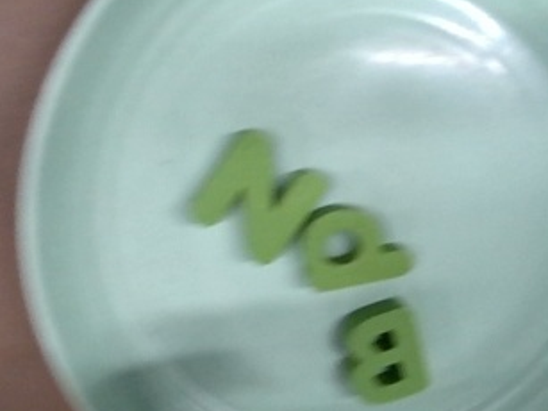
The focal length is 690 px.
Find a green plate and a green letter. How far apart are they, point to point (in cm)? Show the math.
Green plate: at (440, 33), depth ≈ 20.2 cm
Green letter: at (275, 211), depth ≈ 20.2 cm
Offset in the image plane ≈ 7.1 cm
Depth offset = 20.2 - 20.2 = 0.0 cm
Straight-line distance = √(offset in the image plane² + depth offset²) = √(7.1² + 0.0²) = 7.1 cm
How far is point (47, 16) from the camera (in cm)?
19.4
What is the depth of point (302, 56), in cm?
20.0
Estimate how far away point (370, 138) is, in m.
0.207
